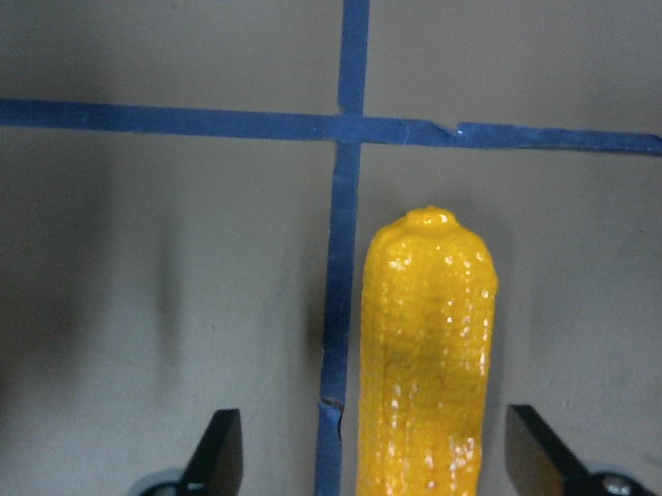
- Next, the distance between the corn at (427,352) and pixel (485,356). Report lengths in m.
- ~0.020 meters
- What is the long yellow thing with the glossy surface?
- It looks like an ear of corn, probably a toy or plastic one.
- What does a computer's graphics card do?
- It processes and renders the images and video that are shown on the screen.
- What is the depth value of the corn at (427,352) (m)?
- ~0.151 meters
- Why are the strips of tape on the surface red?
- The strips of tape are actually blue, not red.
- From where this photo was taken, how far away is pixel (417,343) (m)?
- ~0.151 meters
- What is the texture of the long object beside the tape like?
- It is bumpy and shiny, with rows of small rounded kernels.
